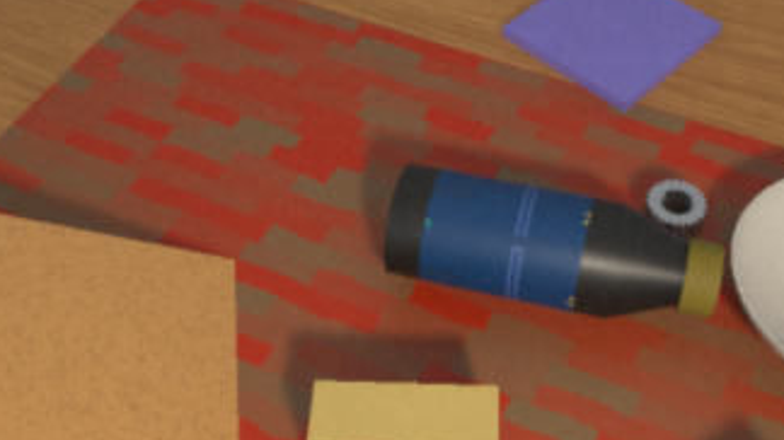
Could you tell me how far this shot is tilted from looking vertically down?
38°.

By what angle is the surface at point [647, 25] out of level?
0°.

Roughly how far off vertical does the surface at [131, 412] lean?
59°.

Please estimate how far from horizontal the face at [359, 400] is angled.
0°.

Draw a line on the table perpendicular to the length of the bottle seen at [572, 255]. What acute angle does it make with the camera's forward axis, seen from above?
16°.

